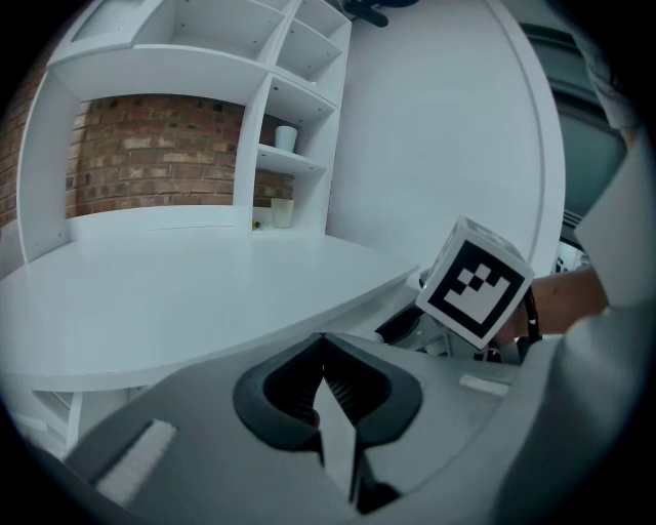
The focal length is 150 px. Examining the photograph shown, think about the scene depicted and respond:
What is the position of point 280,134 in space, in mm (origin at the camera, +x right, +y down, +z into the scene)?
(-159, -444, 441)

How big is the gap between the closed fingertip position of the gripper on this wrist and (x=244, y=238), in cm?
38.2

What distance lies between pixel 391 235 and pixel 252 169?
0.676 metres

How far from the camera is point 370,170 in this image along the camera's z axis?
76.4 cm

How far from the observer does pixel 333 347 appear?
8.9 cm

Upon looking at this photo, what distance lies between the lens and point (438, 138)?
500 mm

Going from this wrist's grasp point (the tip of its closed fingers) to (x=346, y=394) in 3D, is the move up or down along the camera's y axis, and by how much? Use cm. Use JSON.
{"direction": "down", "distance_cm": 3.0}

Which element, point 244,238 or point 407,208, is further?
point 407,208

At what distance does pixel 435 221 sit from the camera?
601 millimetres

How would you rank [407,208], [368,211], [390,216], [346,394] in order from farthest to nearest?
[368,211], [390,216], [407,208], [346,394]

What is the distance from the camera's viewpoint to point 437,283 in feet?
0.305

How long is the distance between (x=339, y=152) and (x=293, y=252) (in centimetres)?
88.3

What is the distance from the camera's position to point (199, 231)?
43.3cm

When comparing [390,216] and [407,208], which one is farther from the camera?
[390,216]

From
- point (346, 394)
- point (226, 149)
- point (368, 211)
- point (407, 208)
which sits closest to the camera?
point (346, 394)

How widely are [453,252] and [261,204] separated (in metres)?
0.781

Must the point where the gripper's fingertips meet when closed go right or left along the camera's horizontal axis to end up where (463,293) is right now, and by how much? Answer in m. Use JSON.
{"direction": "right", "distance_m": 0.084}

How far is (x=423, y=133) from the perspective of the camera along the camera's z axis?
1.752 ft

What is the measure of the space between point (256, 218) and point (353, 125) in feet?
2.684

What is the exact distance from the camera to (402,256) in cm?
73.6

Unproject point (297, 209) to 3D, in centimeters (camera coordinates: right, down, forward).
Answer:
(-12.8, -23.6, 68.1)

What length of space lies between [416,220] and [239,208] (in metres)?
0.736

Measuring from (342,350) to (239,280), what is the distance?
0.149 meters

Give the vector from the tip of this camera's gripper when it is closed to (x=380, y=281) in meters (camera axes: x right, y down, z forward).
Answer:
(0.079, -0.021, 0.126)

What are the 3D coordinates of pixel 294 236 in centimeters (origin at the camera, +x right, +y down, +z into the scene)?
(-10.0, -8.0, 48.7)

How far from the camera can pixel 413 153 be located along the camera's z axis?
0.594m
